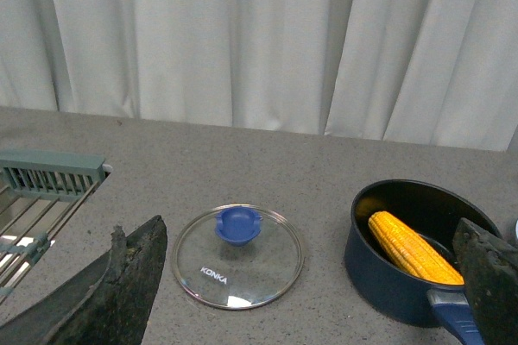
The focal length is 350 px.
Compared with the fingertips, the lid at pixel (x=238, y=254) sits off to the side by 6 cm to the left.
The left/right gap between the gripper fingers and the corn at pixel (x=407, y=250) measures 14 cm to the right.
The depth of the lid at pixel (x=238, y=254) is 45 cm.
